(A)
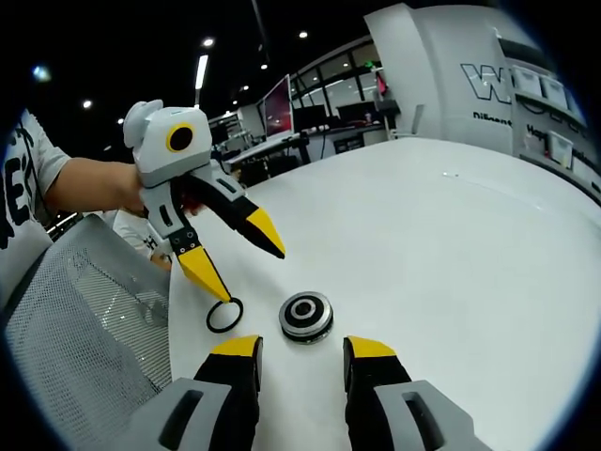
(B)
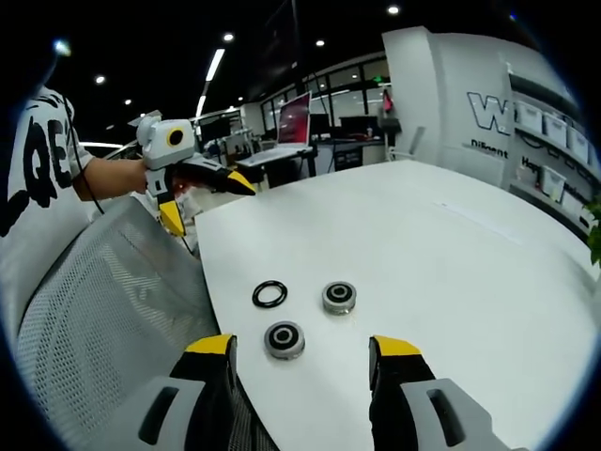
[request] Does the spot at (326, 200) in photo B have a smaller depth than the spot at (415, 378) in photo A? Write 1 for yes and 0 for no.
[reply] 0
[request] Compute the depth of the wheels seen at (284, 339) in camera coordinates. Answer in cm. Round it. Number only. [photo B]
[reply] 18
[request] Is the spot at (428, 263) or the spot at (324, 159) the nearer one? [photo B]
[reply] spot at (428, 263)
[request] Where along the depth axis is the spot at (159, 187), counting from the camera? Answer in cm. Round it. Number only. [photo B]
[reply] 22
